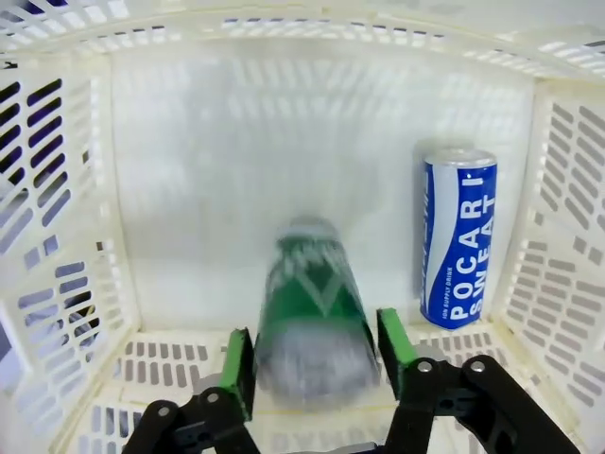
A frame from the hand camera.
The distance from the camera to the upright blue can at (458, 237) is 22.4 centimetres.
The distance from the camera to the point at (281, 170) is 23.7 centimetres.
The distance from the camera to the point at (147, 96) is 20.9 centimetres.
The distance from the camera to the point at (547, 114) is 20.7 centimetres.
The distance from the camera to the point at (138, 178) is 23.1 centimetres.
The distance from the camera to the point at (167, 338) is 27.3 centimetres.
